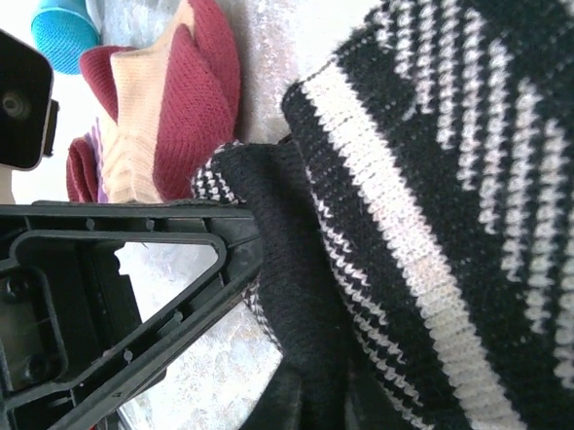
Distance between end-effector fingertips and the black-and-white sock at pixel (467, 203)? 5.3 cm
